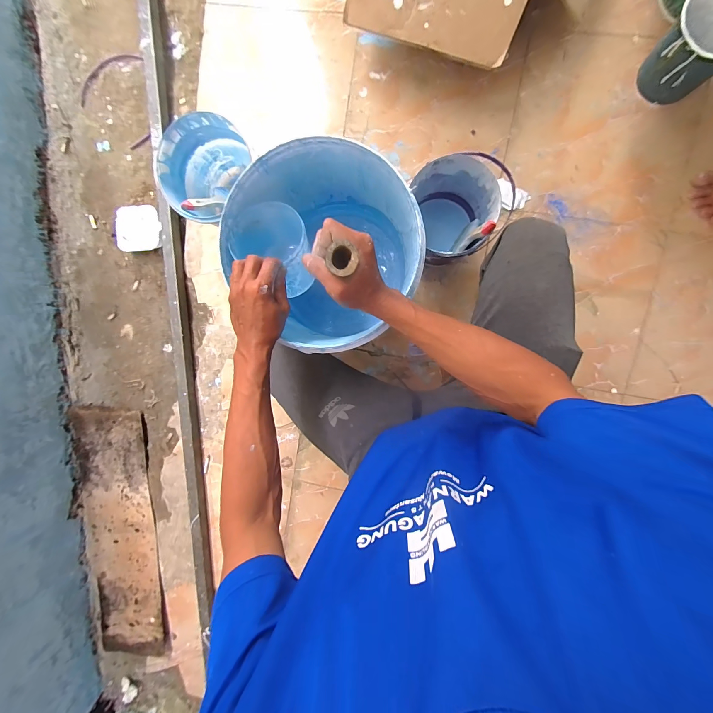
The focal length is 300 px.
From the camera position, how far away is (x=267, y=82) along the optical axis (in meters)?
0.792

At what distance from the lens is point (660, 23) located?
67.5 cm

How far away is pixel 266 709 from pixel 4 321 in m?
1.187

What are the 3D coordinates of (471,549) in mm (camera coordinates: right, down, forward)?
(85, 144, 226)

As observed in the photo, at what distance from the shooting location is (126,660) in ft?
3.316

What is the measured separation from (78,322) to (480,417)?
46.58 inches

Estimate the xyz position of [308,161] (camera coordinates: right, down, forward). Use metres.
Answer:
(-0.077, -0.313, 0.487)

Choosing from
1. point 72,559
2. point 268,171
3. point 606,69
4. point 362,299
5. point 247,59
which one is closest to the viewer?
point 362,299

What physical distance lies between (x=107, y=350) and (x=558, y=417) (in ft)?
3.821

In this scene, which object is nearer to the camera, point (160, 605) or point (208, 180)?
point (208, 180)

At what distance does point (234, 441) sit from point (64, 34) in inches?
50.03

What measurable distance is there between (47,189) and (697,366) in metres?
1.799

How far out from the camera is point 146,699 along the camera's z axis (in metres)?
1.010

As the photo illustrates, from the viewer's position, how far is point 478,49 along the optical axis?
0.625m

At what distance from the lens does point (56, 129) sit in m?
0.872

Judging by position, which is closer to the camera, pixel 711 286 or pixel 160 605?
pixel 711 286

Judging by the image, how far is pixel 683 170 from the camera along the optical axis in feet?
2.323

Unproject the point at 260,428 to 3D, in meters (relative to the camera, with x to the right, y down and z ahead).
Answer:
(-0.132, 0.099, 0.416)

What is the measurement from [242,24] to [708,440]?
1194mm

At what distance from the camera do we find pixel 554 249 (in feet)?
1.599

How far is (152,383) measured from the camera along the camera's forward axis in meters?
0.912

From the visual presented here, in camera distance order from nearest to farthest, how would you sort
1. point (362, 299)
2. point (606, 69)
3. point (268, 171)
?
point (362, 299)
point (268, 171)
point (606, 69)

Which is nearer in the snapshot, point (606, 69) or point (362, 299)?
point (362, 299)
